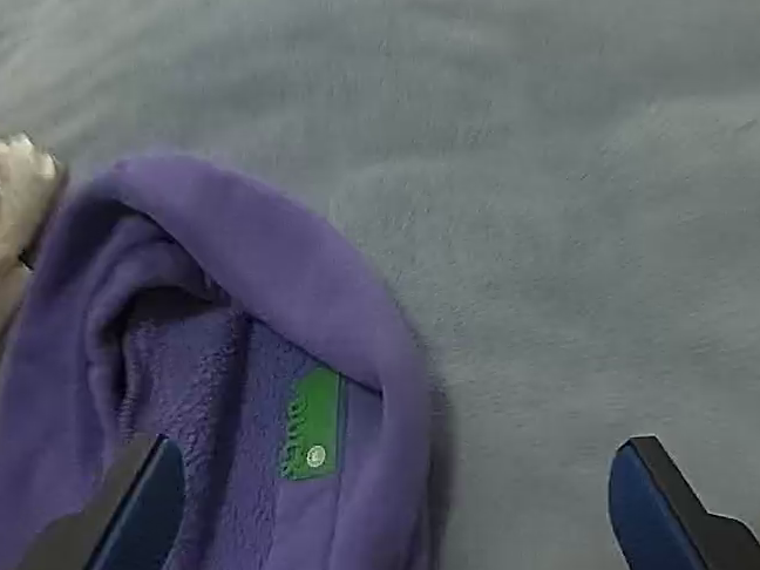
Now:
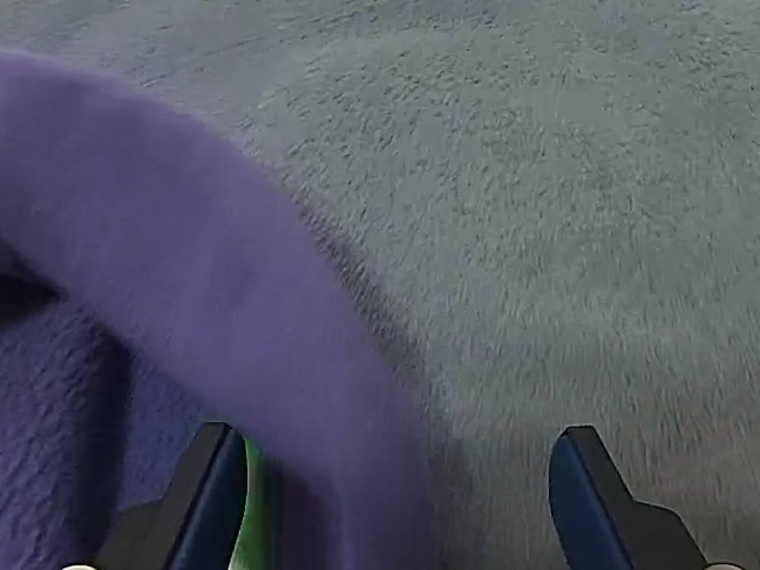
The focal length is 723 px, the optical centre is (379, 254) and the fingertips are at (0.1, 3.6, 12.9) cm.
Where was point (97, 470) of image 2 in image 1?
[227, 417]
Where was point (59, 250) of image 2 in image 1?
[229, 274]
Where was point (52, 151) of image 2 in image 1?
[222, 215]
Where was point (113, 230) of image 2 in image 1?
[260, 265]
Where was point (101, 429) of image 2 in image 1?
[230, 392]
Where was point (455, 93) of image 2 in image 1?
[449, 195]
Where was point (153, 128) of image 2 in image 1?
[283, 208]
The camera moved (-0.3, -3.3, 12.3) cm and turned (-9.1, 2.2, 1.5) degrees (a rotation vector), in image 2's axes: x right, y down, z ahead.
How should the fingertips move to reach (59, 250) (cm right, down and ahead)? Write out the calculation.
Match in image 1: (229, 274)
Lens distortion: too large to triangulate
Depth by eye ≈ 15.6 cm
Right of the camera ≈ -7.4 cm
Down from the camera ≈ -0.1 cm
Offset = (right, down, depth) - fingertips = (-7.4, -0.1, 15.6) - (0.1, 3.6, 12.9) = (-7.5, -3.7, 2.7) cm
If I closed now, would that point be between the fingertips? no
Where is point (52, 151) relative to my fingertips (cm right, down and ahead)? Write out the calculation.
Match in image 1: (222, 215)
Lens distortion: too large to triangulate
Depth by eye ≈ 16.0 cm
Right of the camera ≈ -7.9 cm
Down from the camera ≈ -2.5 cm
Offset = (right, down, depth) - fingertips = (-7.9, -2.5, 16.0) - (0.1, 3.6, 12.9) = (-8.0, -6.1, 3.1) cm
If I closed now, would that point be between the fingertips? no
